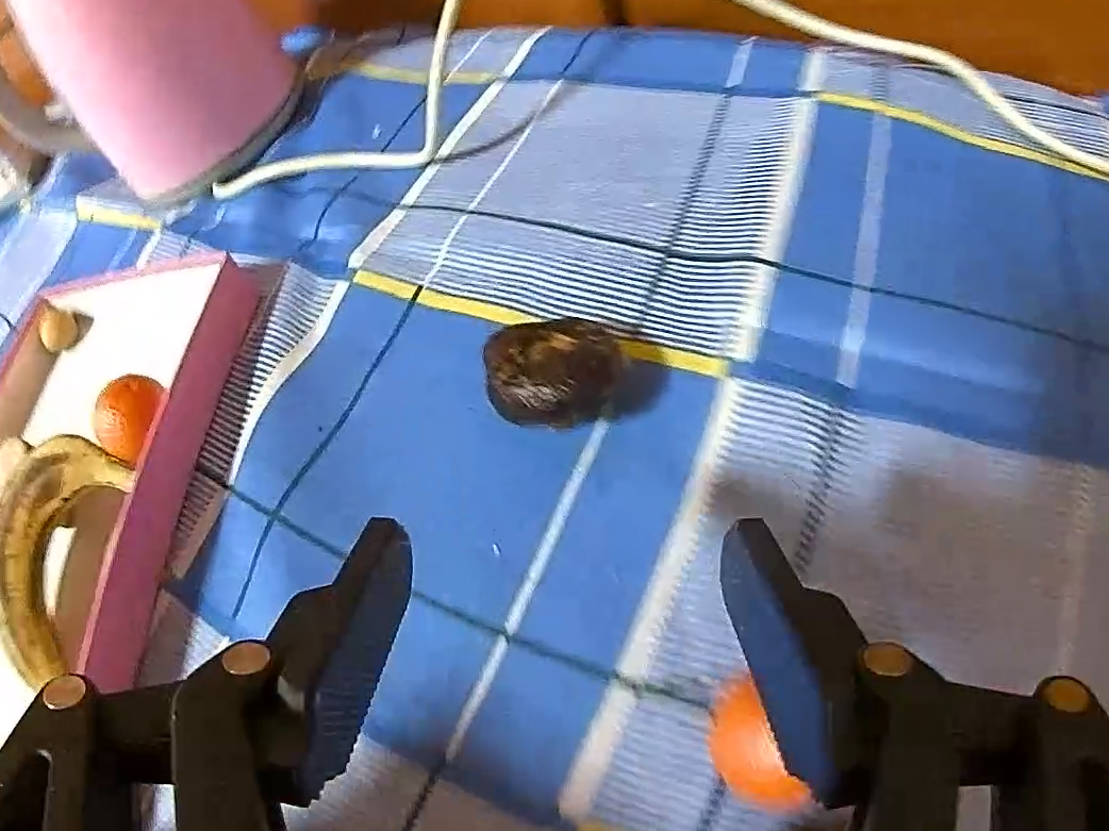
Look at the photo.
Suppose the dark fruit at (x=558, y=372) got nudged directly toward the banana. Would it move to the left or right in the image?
left

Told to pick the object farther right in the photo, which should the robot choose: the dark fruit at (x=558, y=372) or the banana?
the dark fruit

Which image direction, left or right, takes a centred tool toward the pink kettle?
left

